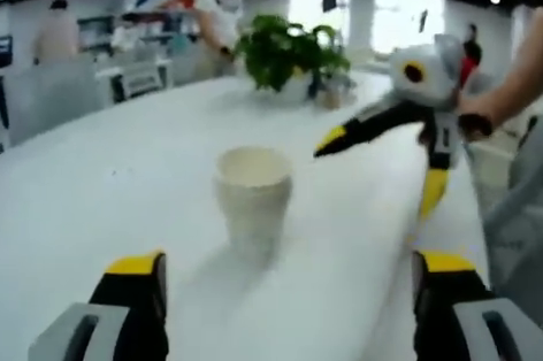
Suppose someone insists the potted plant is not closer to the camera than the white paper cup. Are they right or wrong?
right
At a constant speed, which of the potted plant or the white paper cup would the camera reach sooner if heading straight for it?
the white paper cup
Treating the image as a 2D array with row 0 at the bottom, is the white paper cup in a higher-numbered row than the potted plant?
no
